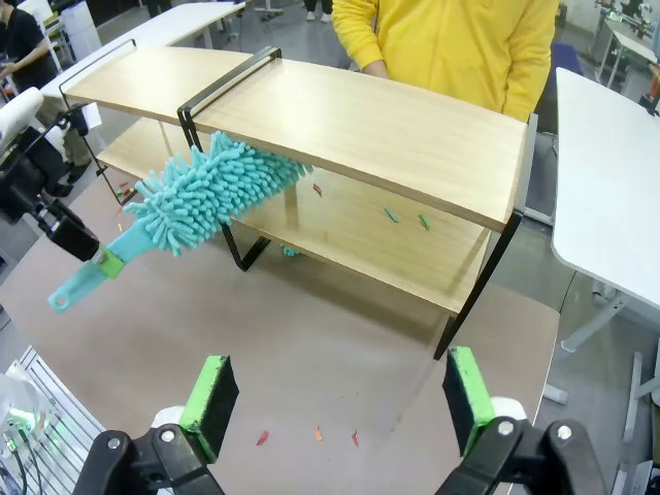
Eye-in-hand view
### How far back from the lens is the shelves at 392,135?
approximately 400 millimetres

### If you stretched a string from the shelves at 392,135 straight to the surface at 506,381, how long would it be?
approximately 446 millimetres

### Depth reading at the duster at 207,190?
approximately 407 millimetres

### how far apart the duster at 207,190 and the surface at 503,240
approximately 323 millimetres

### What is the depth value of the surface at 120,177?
approximately 899 millimetres

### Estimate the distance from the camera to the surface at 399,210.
approximately 574 millimetres

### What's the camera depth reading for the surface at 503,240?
approximately 339 millimetres

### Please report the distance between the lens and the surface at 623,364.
approximately 1156 millimetres

